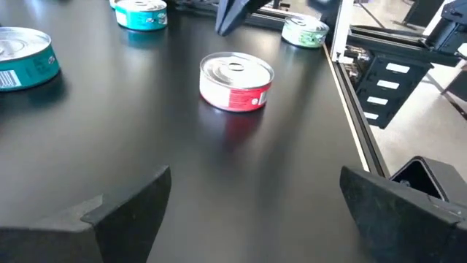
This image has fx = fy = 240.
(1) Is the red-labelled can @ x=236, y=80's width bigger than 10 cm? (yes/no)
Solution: no
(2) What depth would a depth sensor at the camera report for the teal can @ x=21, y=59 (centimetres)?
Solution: 22.9
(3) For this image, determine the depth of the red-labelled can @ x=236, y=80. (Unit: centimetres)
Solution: 25.2
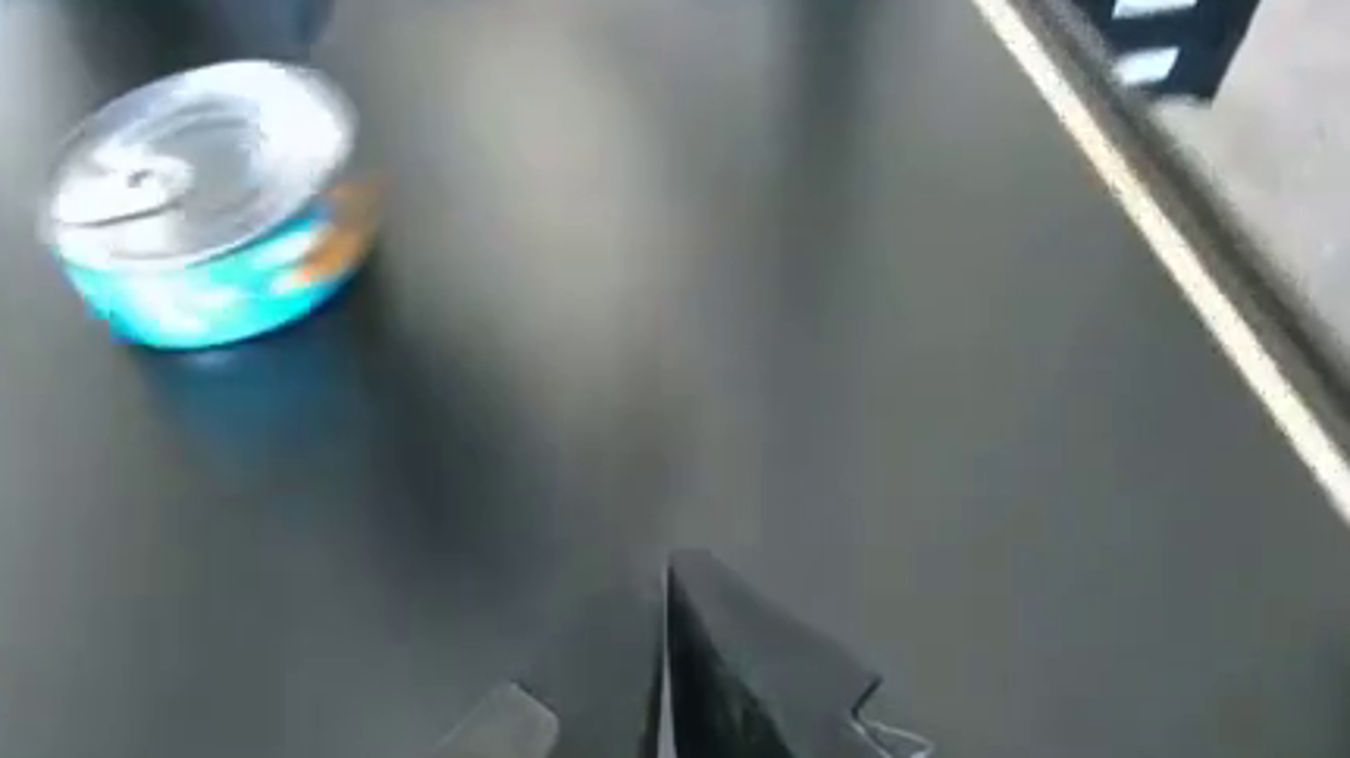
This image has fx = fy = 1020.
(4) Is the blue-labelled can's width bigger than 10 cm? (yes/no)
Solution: no
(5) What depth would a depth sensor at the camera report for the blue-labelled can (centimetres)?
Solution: 25.9
